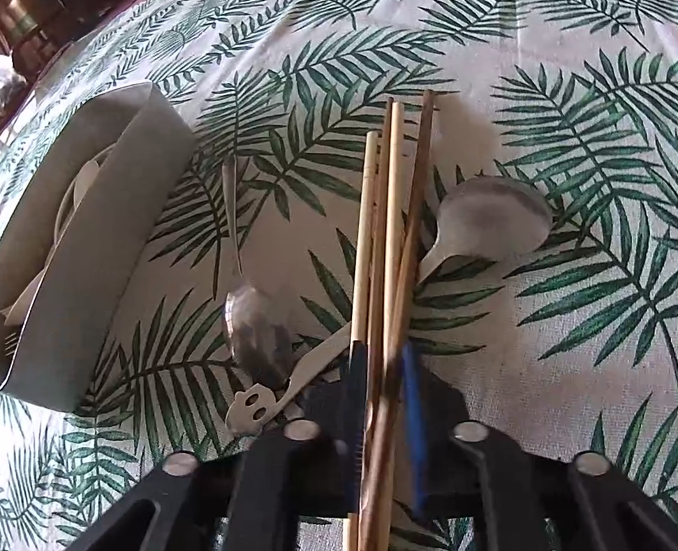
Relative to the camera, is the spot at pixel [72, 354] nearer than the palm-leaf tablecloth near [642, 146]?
No
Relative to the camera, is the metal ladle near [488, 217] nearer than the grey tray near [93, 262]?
Yes
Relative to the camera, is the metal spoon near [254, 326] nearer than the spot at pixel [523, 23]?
Yes
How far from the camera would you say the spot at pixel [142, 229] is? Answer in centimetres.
21.3 centimetres
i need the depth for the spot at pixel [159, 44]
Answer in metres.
0.381 metres
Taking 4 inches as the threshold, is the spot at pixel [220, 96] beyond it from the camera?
Yes
